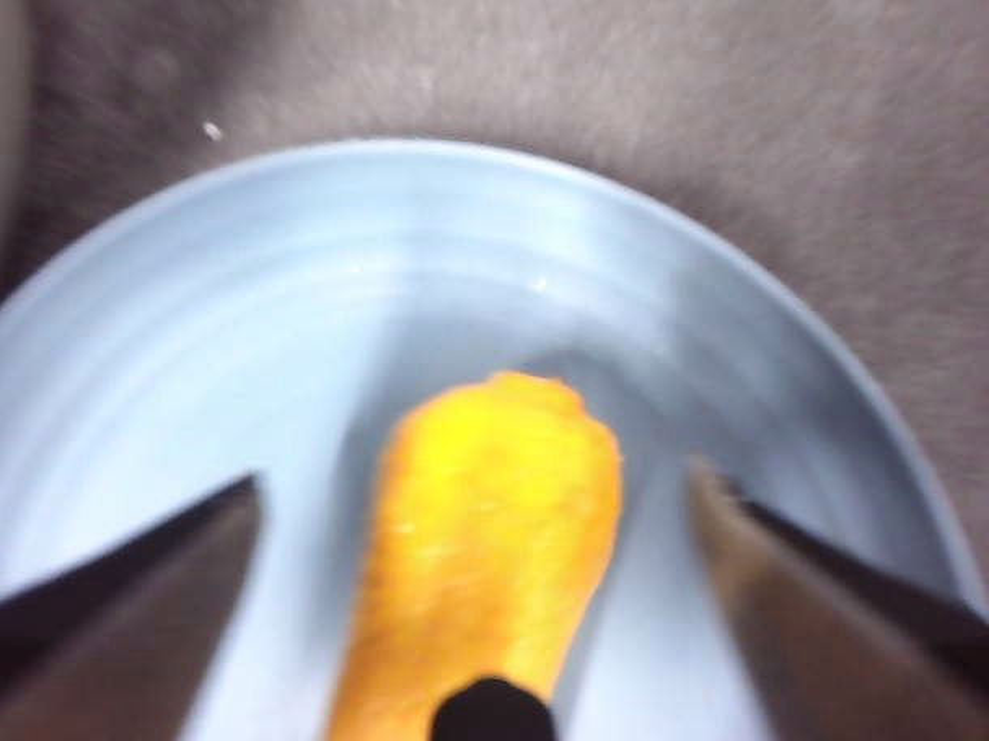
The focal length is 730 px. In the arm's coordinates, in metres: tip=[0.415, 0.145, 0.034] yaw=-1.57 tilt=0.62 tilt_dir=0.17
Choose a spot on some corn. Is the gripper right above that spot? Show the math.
Corn: pixel (492, 561)
Where the gripper would land: (480, 489)
Offset right in the picture ≈ 0.004 m
Offset up in the picture ≈ -0.012 m
Picture right, in the arm's axes = (cos(yaw), sin(yaw)) = (cos(-1.57), sin(-1.57)) = (0.001, -1.000)
Picture up, in the arm's axes = (-sin(yaw), cos(yaw)) = (1.000, 0.001)
Move = offset right × picture right + offset up × picture up = 0.004 × (0.001, -1.000) + (-0.012) × (1.000, 0.001) = (-0.012, -0.004) m
Target = tip + move = (0.415, 0.145) + (-0.012, -0.004) = (0.403, 0.141) m
Length of the move = √((-0.012)² + (-0.004)²) = 0.013 m
Lined up (within 0.02 m)? 0.013 < 0.02, so yes
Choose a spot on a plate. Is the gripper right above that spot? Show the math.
Plate: pixel (354, 284)
Where the gripper would land: (480, 489)
Offset right in the picture ≈ -0.027 m
Offset up in the picture ≈ 0.041 m
Picture right, in the arm's axes = (cos(yaw), sin(yaw)) = (cos(-1.57), sin(-1.57)) = (0.001, -1.000)
Picture up, in the arm's axes = (-sin(yaw), cos(yaw)) = (1.000, 0.001)
Move = offset right × picture right + offset up × picture up = -0.027 × (0.001, -1.000) + 0.041 × (1.000, 0.001) = (0.041, 0.027) m
Target = tip + move = (0.415, 0.145) + (0.041, 0.027) = (0.456, 0.172) m
Length of the move = √(0.041² + 0.027²) = 0.049 m
Lined up (within 0.02 m)? 0.049 ≥ 0.02, so no
